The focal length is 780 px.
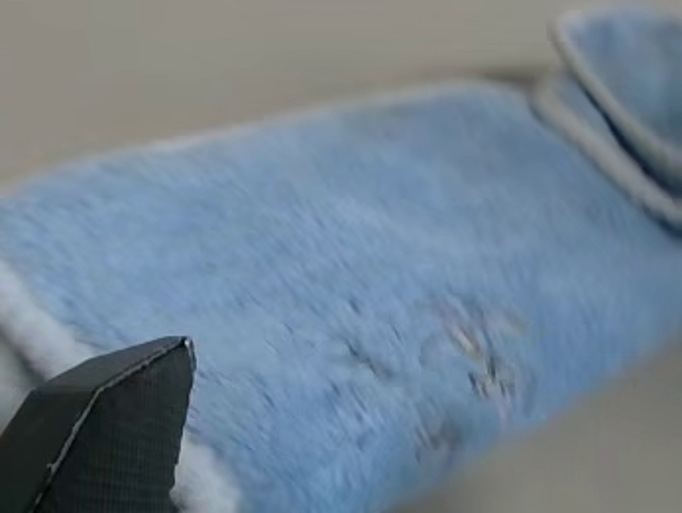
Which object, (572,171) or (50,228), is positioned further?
(572,171)

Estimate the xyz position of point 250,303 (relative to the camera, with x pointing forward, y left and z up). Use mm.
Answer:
(156, 18, -10)

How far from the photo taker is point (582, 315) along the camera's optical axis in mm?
190

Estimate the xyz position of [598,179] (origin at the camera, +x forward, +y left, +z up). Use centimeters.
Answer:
(25.2, -8.5, 2.5)

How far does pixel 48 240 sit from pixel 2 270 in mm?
13

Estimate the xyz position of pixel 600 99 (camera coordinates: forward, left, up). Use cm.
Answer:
(26.8, -9.1, 5.5)

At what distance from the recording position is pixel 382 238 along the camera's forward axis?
0.19 m

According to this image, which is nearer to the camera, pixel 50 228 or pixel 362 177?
pixel 50 228

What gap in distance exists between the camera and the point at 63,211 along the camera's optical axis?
0.16 meters

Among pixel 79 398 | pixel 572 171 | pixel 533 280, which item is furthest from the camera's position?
pixel 572 171

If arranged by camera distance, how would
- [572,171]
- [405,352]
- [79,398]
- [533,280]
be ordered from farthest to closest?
[572,171] → [533,280] → [405,352] → [79,398]

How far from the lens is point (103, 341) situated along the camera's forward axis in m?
0.14

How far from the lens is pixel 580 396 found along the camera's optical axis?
0.640 ft

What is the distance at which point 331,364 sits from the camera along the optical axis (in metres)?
0.15

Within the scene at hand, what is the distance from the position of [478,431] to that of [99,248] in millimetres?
84

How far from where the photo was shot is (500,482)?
0.535ft

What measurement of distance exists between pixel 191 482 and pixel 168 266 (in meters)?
0.06

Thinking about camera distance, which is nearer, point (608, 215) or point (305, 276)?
point (305, 276)

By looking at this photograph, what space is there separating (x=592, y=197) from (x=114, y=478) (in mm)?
199

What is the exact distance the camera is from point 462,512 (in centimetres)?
15.4

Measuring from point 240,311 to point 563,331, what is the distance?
7.8 cm

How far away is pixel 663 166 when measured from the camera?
257mm

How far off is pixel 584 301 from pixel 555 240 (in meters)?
0.03
